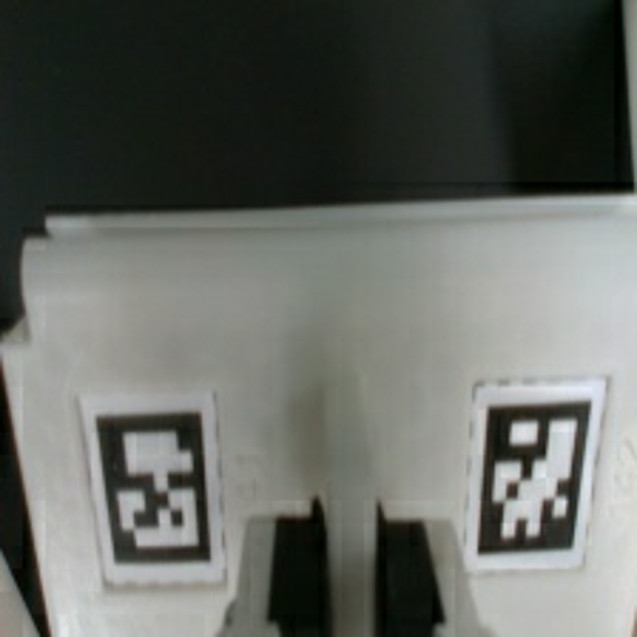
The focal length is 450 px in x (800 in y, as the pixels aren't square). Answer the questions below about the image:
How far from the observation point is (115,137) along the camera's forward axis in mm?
136

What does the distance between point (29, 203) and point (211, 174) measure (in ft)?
0.18

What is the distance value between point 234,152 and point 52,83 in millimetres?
53

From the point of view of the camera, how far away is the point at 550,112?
0.464 ft

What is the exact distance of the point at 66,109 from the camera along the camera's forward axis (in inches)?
5.25

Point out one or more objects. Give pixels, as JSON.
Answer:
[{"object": "panel", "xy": [328, 314]}]

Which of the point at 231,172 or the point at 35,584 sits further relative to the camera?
the point at 35,584

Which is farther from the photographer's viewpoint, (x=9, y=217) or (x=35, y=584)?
(x=35, y=584)

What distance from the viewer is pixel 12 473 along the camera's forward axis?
15.8 cm

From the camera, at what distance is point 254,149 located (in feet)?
0.46

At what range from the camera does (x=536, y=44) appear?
13.7 centimetres

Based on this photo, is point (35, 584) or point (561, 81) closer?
point (561, 81)

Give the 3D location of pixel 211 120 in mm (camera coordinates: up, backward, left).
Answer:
(33, -136, 34)

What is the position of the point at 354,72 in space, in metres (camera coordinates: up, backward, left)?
(0.041, -0.135, -0.009)

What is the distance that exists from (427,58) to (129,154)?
9.2 centimetres

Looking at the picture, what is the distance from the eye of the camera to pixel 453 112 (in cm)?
13.9

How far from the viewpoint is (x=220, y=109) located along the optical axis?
0.445 feet
